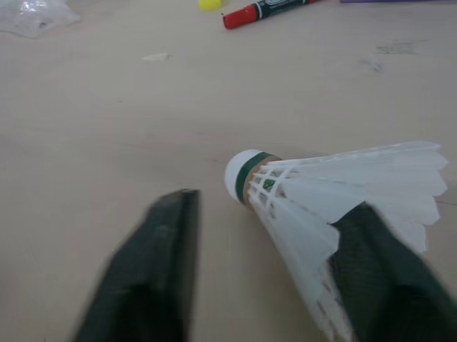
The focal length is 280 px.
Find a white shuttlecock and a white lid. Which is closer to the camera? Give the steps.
White shuttlecock: pixel (298, 196), depth: about 9.2 cm
White lid: pixel (238, 160), depth: about 11.8 cm
Depths: 9.2 < 11.8
Closer to the camera: white shuttlecock
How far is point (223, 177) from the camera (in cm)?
13.7
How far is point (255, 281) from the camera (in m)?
0.096
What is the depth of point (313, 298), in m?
0.078
